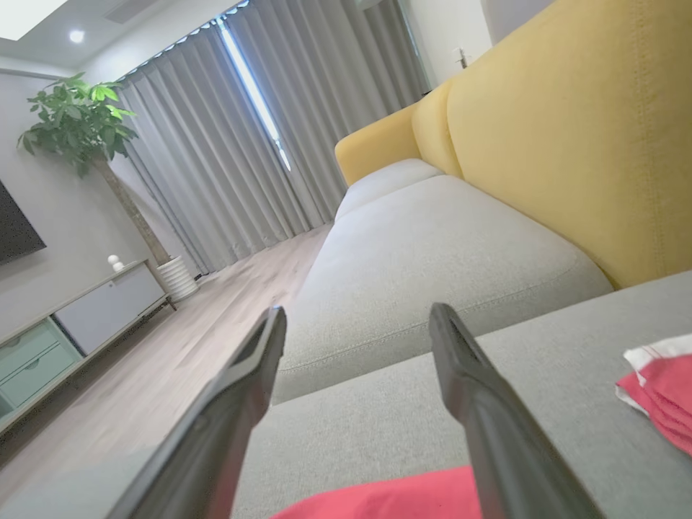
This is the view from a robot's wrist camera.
direct distance the spot at (x=645, y=317)–the garment @ (x=389, y=497) (feet):
0.9
the garment @ (x=389, y=497) depth (from camera) (feet):
0.7
depth order the spot at (x=30, y=300) vs the spot at (x=236, y=274) - farther:
spot at (x=236, y=274)
